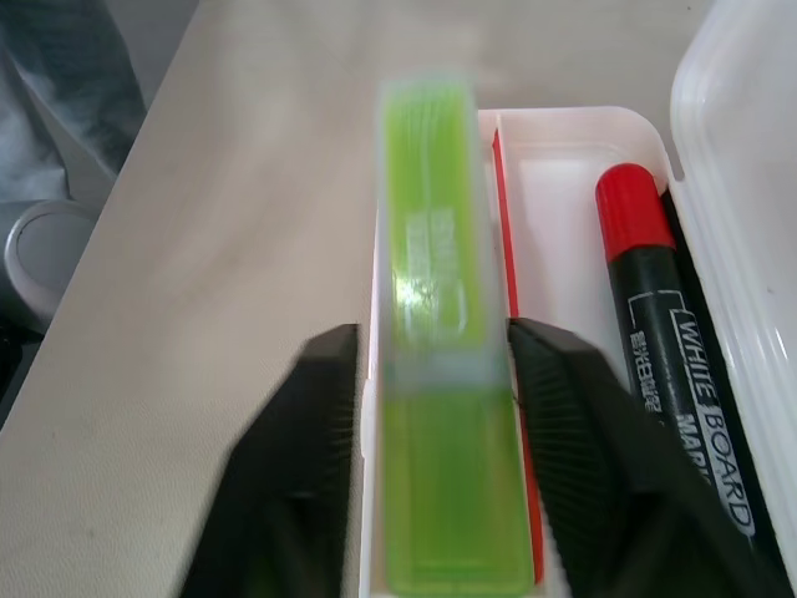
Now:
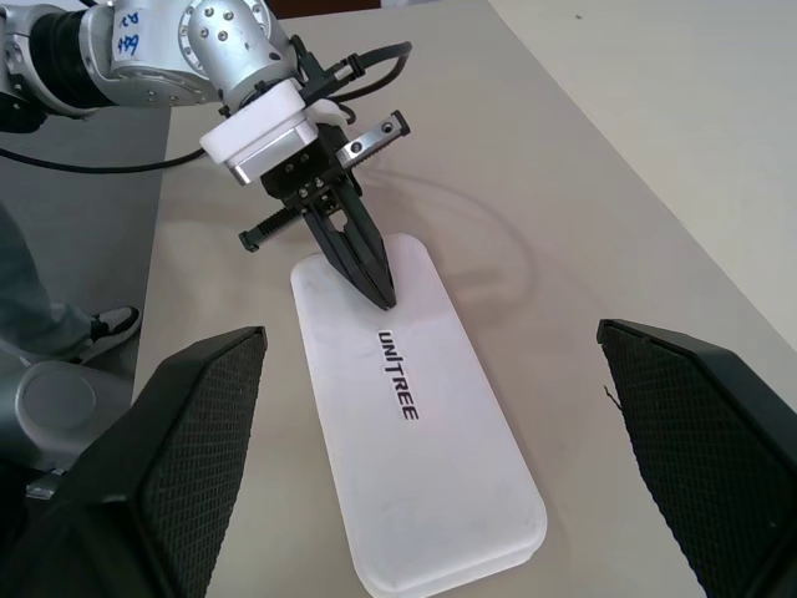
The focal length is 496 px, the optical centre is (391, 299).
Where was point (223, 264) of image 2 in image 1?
[272, 92]
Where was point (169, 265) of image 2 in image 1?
[191, 80]
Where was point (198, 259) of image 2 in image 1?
[236, 77]
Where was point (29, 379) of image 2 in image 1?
[25, 216]
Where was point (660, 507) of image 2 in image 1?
on the gripper
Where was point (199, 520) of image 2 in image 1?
on the gripper
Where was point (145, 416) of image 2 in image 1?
on the gripper
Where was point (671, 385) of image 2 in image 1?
on the gripper
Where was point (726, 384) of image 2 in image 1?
on the gripper
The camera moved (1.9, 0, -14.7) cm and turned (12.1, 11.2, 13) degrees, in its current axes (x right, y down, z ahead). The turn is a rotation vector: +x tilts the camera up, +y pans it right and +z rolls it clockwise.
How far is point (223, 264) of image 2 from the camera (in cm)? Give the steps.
In image 1: (272, 92)
Lens distortion: small
With the camera's turn undone = (272, 92) rotated by (-12.1, -11.2, -13) degrees = (140, 238)
Parallax in x = 140 − 223 = -83 px
Pixels from centre = 140 − 391 = -251 px
Depth = (focal length × move right − pixels from centre × move ahead) / parallax = (496 × 1.9 − (-251) × (-14.7)) / (-83) = (942.4 − 3689.7) / (-83) = -2747.3 / (-83) = 33.1 cm
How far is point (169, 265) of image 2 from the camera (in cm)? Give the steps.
In image 1: (191, 80)
Lens distortion: small
With the camera's turn undone = (191, 80) rotated by (-12.1, -11.2, -13) degrees = (48, 241)
Parallax in x = 48 − 169 = -121 px
Pixels from centre = 48 − 391 = -343 px
Depth = (focal length × move right − pixels from centre × move ahead) / parallax = (496 × 1.9 − (-343) × (-14.7)) / (-121) = (942.4 − 5042.1) / (-121) = -4099.7 / (-121) = 33.9 cm
